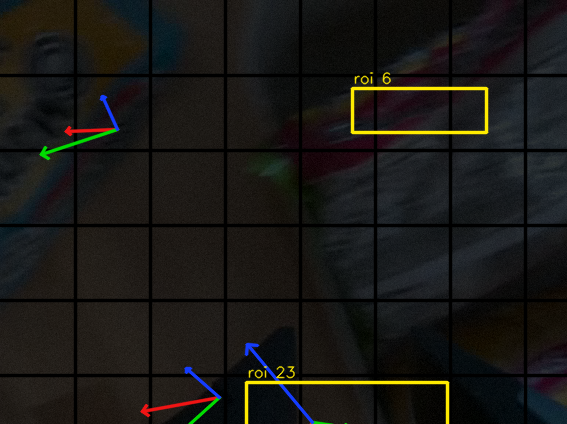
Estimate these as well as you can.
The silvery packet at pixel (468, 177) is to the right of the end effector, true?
Yes

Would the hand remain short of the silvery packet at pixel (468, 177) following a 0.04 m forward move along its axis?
Yes

